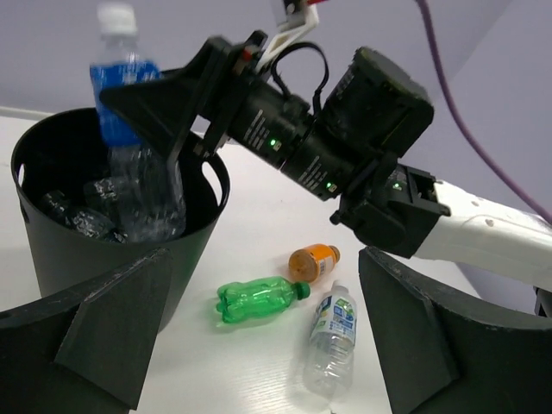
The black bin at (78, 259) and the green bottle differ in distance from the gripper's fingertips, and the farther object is the green bottle.
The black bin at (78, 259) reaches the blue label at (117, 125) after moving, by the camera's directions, 0.028 m to the right, 0.117 m up and 0.012 m forward.
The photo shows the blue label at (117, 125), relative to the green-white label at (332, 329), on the left.
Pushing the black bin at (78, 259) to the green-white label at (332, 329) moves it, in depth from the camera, farther
